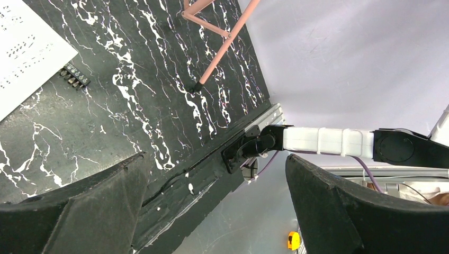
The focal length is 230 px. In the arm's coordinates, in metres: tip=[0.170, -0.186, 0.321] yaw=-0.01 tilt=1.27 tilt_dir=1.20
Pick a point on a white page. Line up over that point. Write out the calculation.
White page: pixel (36, 52)
Where the gripper would land: (67, 170)
Gap right in the picture ≈ -0.068 m
Gap up in the picture ≈ 0.156 m
Picture right, in the arm's axes = (cos(yaw), sin(yaw)) = (cos(-0.01), sin(-0.01)) = (1.000, -0.010)
Picture up, in the arm's axes = (-sin(yaw), cos(yaw)) = (0.010, 1.000)
Move = gap right × picture right + gap up × picture up = -0.068 × (1.000, -0.010) + 0.156 × (0.010, 1.000) = (-0.066, 0.157) m
Target = tip + move = (0.170, -0.186) + (-0.066, 0.157) = (0.104, -0.029) m
Distance to move = √((-0.066)² + 0.157²) = 0.170 m
Lined up to begin with (within 0.02 m)? 0.170 ≥ 0.02, so no
